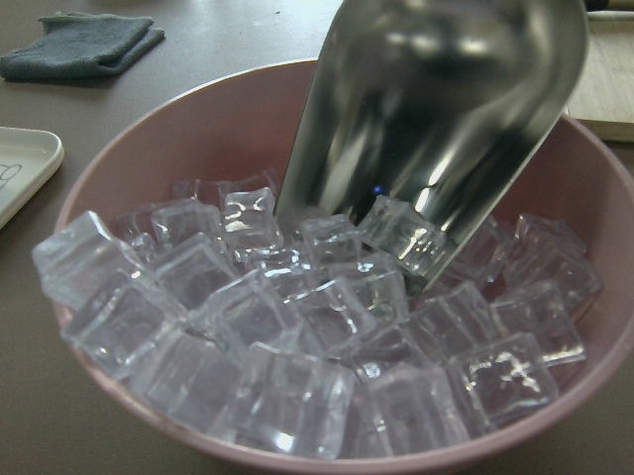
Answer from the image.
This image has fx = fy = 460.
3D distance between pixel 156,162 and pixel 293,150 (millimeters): 62
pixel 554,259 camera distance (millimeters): 171
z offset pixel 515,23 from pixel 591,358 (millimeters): 33
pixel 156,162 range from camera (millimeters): 207
